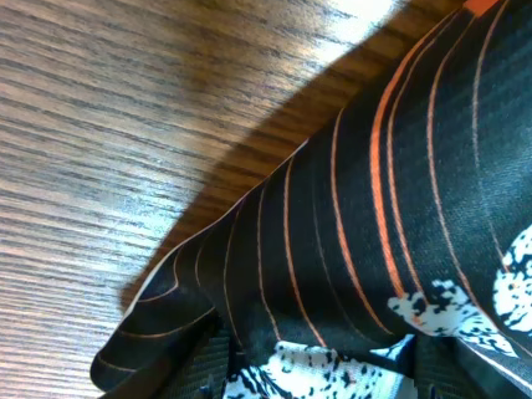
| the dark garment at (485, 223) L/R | right |
